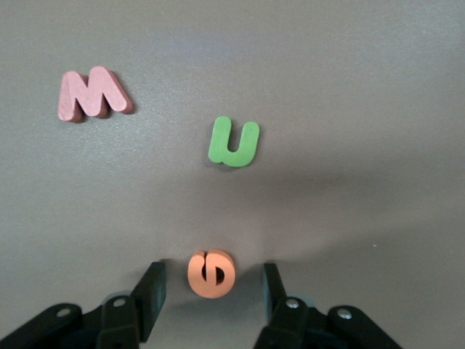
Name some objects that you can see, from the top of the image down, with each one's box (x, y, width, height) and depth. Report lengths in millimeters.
pink foam letter: [58, 66, 74, 56], 141 mm
green foam letter: [209, 116, 50, 51], 144 mm
orange foam letter: [187, 249, 48, 50], 151 mm

